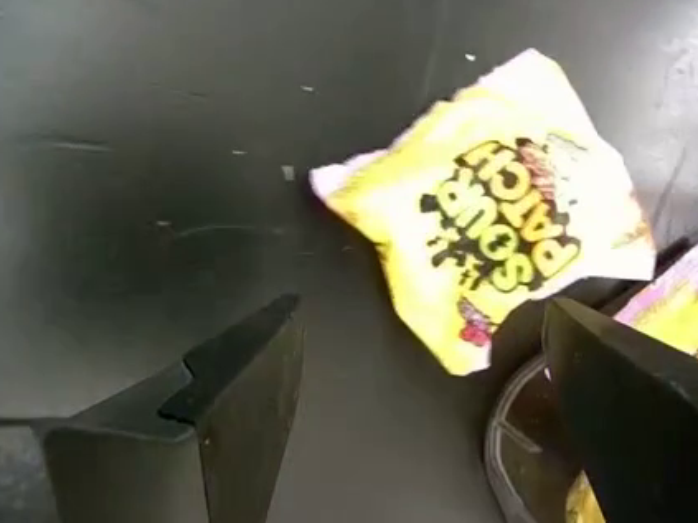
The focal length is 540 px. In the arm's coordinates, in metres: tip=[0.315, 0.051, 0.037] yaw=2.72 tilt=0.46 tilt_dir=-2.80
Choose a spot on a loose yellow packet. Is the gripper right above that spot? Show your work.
Loose yellow packet: pixel (495, 226)
Spot straight below the gripper: (390, 306)
Error right in the picture ≈ 0.022 m
Error up in the picture ≈ 0.020 m
Picture right, in the arm's axes = (cos(yaw), sin(yaw)) = (cos(2.72), sin(2.72)) = (-0.912, 0.409)
Picture up, in the arm's axes = (-sin(yaw), cos(yaw)) = (-0.409, -0.912)
Move = error right × picture right + error up × picture up = 0.022 × (-0.912, 0.409) + 0.020 × (-0.409, -0.912) = (-0.028, -0.009) m
New position = tip + move = (0.315, 0.051) + (-0.028, -0.009) = (0.287, 0.042) m
Distance to move = √((-0.028)² + (-0.009)²) = 0.029 m
Lined up (within 0.02 m)? 0.029 ≥ 0.02, so no
